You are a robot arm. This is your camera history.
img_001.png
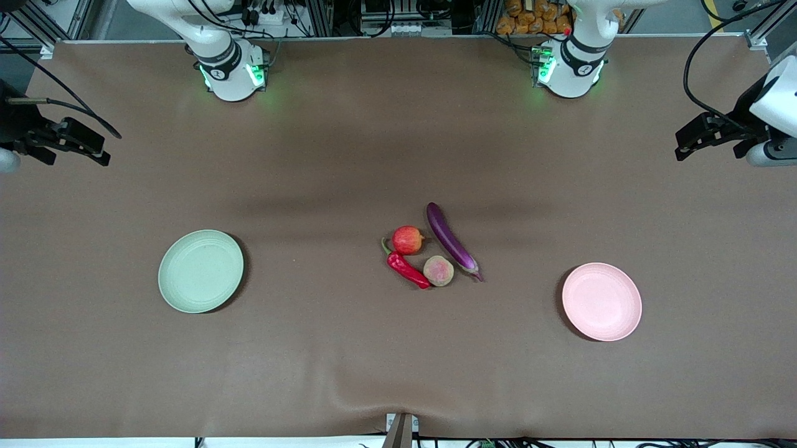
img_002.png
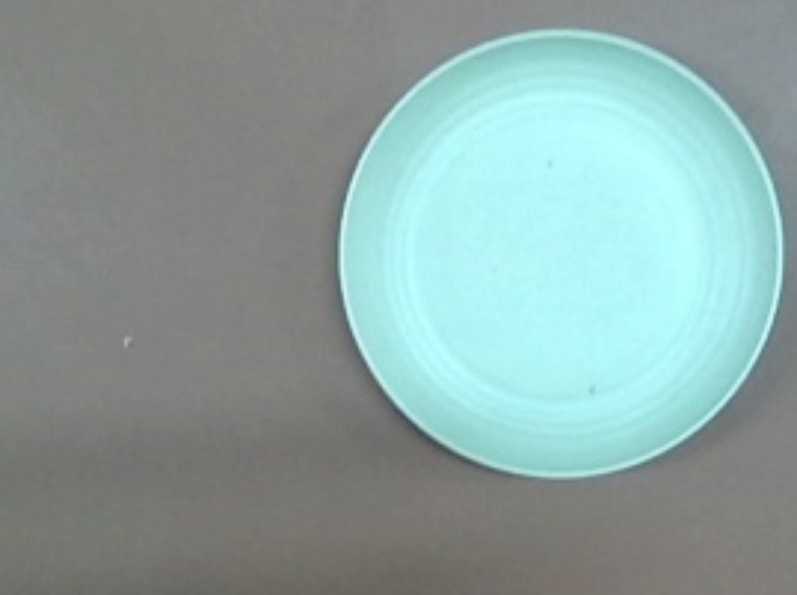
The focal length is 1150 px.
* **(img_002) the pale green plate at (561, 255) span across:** 22.7 centimetres
